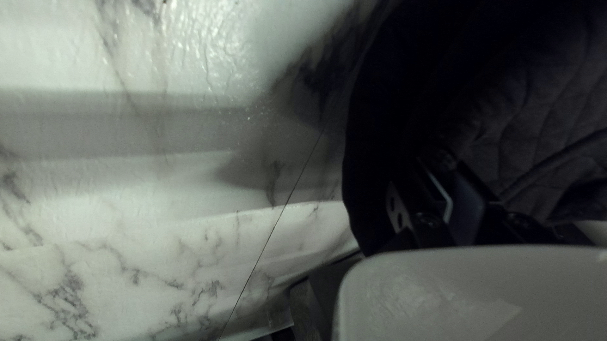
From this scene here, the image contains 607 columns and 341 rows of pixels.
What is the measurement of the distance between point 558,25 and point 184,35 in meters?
0.171

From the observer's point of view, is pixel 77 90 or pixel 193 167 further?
pixel 193 167

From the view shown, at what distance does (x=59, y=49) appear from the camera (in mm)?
141

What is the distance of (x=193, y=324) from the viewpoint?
1.540 feet

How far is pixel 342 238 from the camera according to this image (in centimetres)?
44.7

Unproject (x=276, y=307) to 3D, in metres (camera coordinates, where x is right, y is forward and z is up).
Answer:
(-0.030, 0.570, -0.232)

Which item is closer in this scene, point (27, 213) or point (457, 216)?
point (457, 216)

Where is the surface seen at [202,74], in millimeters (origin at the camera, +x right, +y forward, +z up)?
(-49, 177, 52)

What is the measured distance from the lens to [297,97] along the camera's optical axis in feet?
0.711

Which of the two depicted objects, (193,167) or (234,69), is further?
(193,167)

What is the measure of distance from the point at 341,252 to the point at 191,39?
0.391 metres

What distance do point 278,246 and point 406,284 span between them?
1.055ft

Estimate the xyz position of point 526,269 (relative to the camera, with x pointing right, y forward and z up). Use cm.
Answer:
(5.1, 7.4, -2.2)

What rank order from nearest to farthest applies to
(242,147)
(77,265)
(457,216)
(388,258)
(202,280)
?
1. (388,258)
2. (457,216)
3. (242,147)
4. (77,265)
5. (202,280)

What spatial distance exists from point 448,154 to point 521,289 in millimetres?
83

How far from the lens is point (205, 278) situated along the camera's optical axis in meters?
0.369

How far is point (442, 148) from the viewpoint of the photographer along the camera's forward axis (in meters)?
0.145

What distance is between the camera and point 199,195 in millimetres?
254

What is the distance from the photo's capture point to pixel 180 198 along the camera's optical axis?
0.814 ft

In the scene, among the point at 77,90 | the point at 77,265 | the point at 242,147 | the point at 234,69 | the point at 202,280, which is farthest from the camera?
the point at 202,280

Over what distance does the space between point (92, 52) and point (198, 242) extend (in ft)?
0.648

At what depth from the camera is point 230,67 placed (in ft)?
0.591

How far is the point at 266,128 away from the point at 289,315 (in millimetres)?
513
